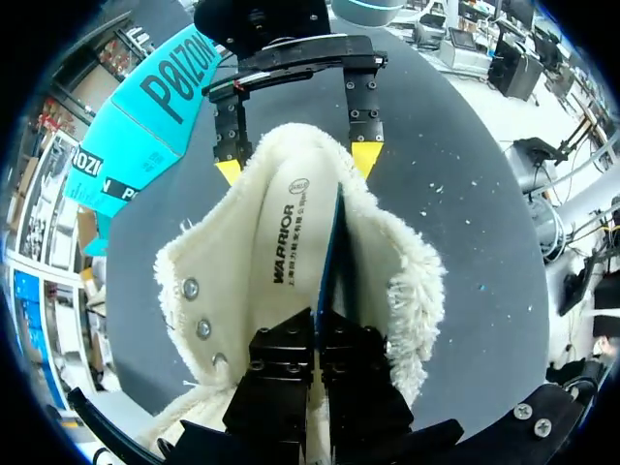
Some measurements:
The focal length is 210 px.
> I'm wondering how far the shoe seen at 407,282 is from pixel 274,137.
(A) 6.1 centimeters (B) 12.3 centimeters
B
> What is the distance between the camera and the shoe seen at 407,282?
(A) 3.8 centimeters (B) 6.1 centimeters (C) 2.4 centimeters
B
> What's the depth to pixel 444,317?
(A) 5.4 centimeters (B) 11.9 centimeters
B
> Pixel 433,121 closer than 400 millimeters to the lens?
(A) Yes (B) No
A
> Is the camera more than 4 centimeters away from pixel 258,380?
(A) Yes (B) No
A
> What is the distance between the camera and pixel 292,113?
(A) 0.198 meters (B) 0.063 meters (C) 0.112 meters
A
